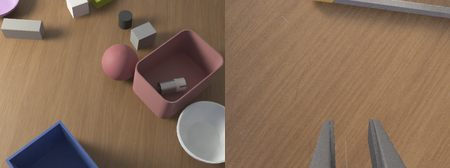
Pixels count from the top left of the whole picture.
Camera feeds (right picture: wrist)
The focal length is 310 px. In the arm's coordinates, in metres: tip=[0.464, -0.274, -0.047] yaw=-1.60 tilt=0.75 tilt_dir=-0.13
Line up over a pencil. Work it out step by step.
Pencil: at (418, 8)
Going straight down, the gripper lands at: (336, 124)
Offset right in the picture ≈ 0.051 m
Offset up in the picture ≈ 0.069 m
Picture right, in the arm's axes = (cos(yaw), sin(yaw)) = (cos(-1.60), sin(-1.60)) = (-0.029, -1.000)
Picture up, in the arm's axes = (-sin(yaw), cos(yaw)) = (1.000, -0.029)
Move = offset right * picture right + offset up * picture up = 0.051 * (-0.029, -1.000) + 0.069 * (1.000, -0.029) = (0.068, -0.053) m
Target = tip + move = (0.464, -0.274) + (0.068, -0.053) = (0.532, -0.327) m
Length of the move = sqrt(0.068^2 + (-0.053)^2) = 0.086 m
Already lined up (within 0.02 m)? 0.086 >= 0.02, so no
